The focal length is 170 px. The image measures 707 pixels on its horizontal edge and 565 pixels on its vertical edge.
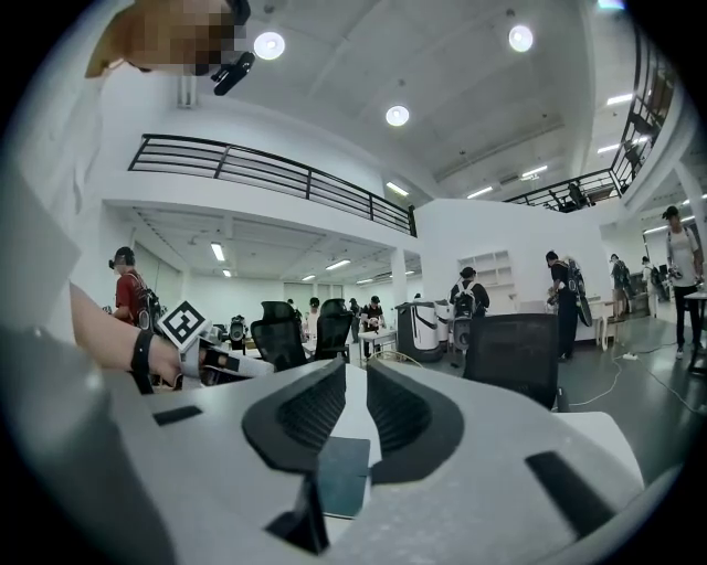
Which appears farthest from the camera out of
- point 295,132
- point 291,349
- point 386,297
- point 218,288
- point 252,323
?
point 386,297

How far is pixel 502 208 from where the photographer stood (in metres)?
2.554

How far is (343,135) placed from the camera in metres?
3.404

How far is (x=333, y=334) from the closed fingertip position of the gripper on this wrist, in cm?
149.2

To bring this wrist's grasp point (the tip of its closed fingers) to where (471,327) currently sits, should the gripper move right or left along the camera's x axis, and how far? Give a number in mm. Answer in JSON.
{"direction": "right", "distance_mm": 709}

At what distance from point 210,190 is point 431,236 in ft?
15.216

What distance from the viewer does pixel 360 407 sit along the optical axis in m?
0.498

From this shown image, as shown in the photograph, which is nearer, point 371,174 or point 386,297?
point 371,174

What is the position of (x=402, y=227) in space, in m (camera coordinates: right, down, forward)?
(1.385, -1.469, 4.543)

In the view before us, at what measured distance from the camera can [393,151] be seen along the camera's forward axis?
4453mm

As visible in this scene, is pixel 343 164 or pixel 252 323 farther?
pixel 343 164

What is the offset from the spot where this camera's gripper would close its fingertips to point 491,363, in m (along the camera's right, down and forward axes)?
(0.728, 0.396, 0.563)

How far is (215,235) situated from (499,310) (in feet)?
19.215

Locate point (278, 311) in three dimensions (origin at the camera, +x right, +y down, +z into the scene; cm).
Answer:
(-61.2, 26.8, 125.9)

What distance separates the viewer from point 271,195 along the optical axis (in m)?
2.258

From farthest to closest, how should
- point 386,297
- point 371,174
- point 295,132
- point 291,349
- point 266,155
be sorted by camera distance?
point 386,297 > point 371,174 > point 295,132 > point 266,155 > point 291,349

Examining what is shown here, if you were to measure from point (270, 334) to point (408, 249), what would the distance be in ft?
12.131

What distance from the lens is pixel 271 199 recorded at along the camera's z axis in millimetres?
2262

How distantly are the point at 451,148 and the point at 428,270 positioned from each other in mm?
4448

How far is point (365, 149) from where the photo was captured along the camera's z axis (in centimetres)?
375.3

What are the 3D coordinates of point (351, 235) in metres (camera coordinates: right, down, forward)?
(-0.050, -0.825, 3.088)

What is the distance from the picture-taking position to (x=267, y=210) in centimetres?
224.0

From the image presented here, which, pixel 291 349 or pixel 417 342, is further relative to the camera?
pixel 417 342

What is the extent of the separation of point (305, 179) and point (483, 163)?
6366 millimetres

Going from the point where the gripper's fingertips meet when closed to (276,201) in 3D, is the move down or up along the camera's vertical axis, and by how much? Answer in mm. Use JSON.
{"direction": "up", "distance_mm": 1264}

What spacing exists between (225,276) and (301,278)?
3.001 metres

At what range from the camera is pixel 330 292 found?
649.5 centimetres
